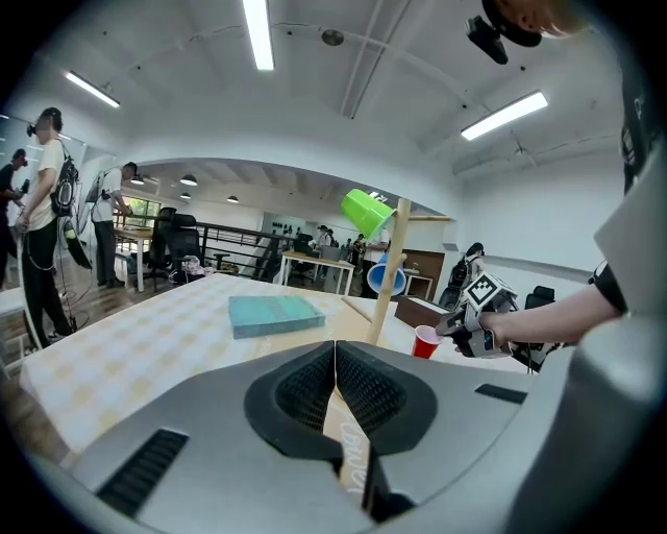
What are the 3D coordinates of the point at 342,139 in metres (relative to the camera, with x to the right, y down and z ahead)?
(0.182, -2.367, 2.515)

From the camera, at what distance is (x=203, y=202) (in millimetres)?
4119

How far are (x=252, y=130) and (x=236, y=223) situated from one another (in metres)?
2.992

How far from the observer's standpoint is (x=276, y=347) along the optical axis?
1.031 feet

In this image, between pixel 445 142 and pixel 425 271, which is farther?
pixel 425 271

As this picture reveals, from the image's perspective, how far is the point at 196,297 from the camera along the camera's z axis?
0.413 m

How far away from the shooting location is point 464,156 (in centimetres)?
244.4

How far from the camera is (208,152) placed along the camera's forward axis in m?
2.130

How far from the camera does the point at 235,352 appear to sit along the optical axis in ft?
0.862

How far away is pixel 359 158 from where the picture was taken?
8.630 ft

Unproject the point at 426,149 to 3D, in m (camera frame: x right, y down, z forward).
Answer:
(2.016, -2.471, 2.646)

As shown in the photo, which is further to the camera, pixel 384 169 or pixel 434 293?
pixel 434 293

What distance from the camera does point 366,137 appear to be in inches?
101.01

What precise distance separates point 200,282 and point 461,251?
4419 millimetres

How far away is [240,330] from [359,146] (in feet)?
11.123

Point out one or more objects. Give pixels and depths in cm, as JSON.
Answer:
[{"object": "tree", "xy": [388, 274], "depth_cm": 25.2}, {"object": "red cup", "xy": [425, 341], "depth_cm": 32.6}]

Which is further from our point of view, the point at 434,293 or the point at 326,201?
the point at 326,201

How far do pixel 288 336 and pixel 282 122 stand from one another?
3512 mm
